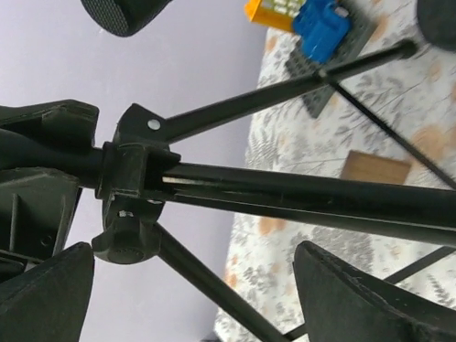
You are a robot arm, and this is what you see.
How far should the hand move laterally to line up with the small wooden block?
Right: 15.0 cm
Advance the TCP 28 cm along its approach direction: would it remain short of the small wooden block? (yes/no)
No
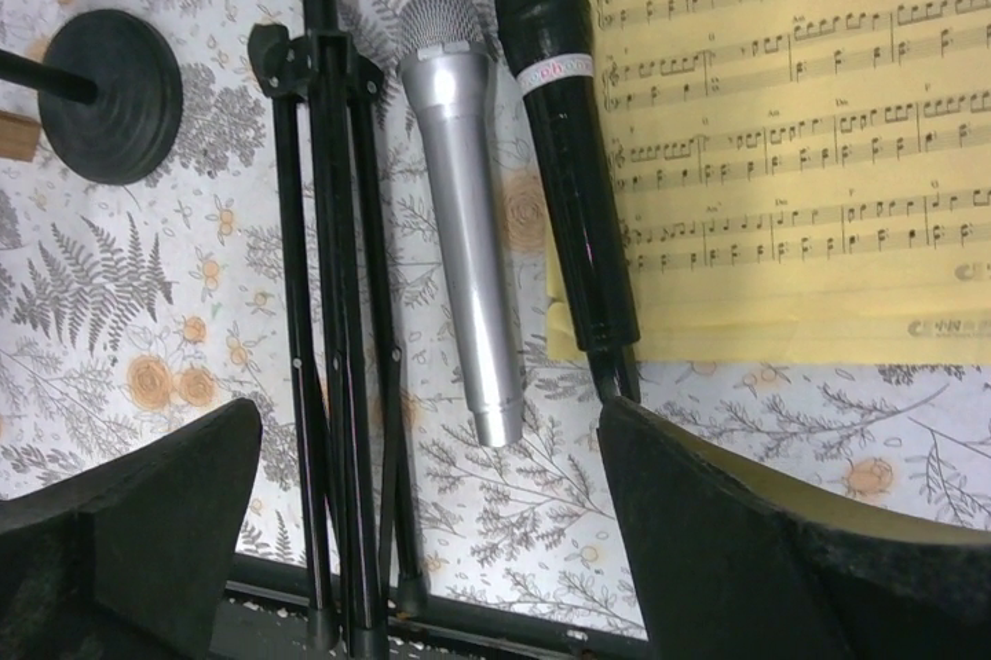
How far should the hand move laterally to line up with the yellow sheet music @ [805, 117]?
Right: 17.5 cm
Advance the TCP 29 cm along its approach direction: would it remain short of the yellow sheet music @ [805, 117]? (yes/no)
No
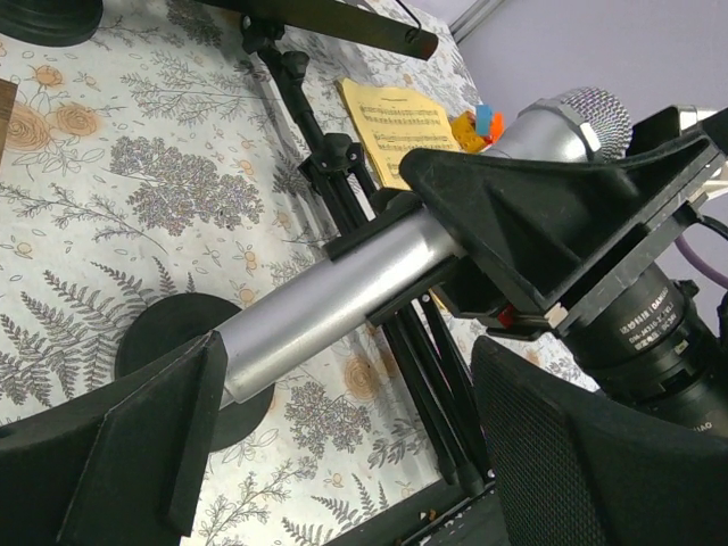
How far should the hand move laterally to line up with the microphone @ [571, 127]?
Right: 9.0 cm
